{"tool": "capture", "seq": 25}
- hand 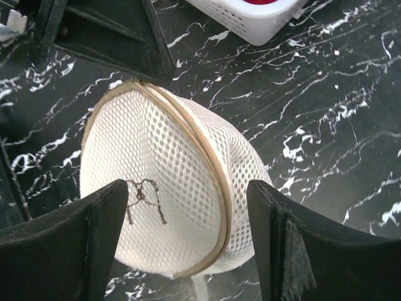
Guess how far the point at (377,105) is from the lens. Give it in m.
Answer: 0.315m
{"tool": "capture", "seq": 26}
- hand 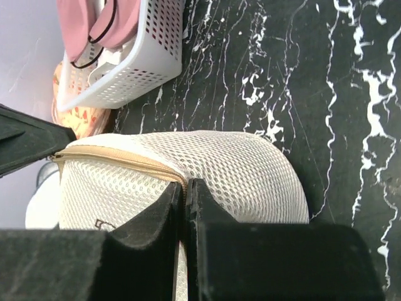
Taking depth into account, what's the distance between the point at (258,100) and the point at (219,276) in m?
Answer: 0.303m
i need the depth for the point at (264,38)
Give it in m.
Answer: 0.331m
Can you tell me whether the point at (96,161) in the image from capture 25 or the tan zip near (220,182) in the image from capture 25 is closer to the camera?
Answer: the tan zip near (220,182) in the image from capture 25
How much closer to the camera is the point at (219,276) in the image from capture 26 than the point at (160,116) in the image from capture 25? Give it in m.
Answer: 0.155m
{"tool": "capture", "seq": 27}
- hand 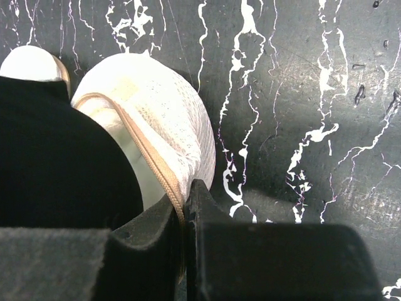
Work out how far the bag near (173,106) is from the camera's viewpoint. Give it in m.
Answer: 0.147m
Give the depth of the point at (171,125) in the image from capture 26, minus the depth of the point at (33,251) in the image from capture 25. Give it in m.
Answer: 0.357m
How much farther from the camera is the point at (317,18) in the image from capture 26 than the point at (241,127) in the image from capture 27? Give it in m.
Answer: 0.072m
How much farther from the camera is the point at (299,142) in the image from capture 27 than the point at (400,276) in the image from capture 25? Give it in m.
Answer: 0.157m
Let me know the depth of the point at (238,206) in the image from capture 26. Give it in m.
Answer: 0.170m
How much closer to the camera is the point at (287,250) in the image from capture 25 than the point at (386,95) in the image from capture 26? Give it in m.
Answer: 0.142m
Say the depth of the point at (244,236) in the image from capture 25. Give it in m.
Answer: 0.206m
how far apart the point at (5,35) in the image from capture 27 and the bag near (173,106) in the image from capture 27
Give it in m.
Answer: 0.287m
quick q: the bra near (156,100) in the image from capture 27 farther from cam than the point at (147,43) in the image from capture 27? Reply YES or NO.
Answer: NO
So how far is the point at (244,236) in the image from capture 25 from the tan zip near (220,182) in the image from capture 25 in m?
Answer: 0.057m
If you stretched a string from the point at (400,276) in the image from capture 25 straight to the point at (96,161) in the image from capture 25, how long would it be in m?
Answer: 0.221m
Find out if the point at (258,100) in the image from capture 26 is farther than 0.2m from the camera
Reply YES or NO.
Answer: YES
